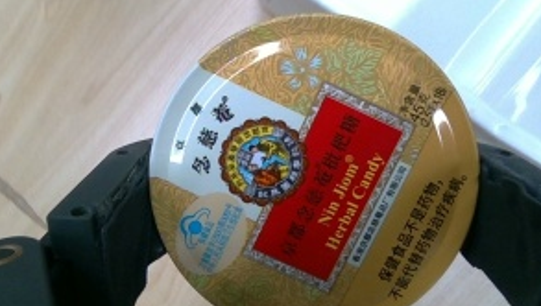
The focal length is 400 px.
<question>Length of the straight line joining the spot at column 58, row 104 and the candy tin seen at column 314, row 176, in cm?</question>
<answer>25.4cm.</answer>
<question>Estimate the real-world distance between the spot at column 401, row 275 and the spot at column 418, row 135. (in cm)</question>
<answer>3.0cm.</answer>
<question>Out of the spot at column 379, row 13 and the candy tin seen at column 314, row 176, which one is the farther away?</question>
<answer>The spot at column 379, row 13.</answer>
